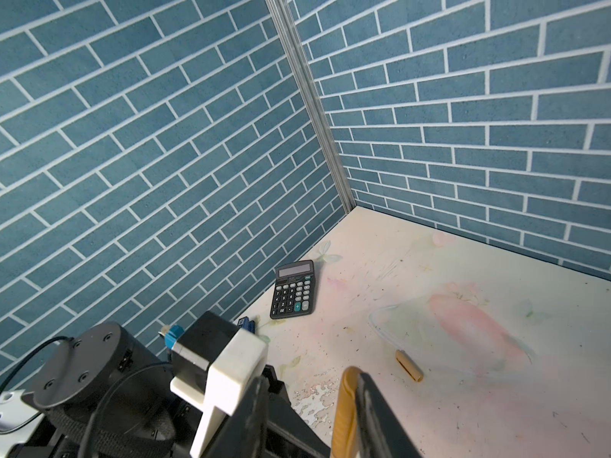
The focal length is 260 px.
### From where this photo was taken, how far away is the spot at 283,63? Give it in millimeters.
680 mm

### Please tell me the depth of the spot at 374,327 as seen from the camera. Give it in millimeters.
530 mm

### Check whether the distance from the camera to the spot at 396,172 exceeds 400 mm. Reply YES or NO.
YES

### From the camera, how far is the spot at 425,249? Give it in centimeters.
62.2 cm

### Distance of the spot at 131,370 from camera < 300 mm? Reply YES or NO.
YES

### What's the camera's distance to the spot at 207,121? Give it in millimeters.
612 mm

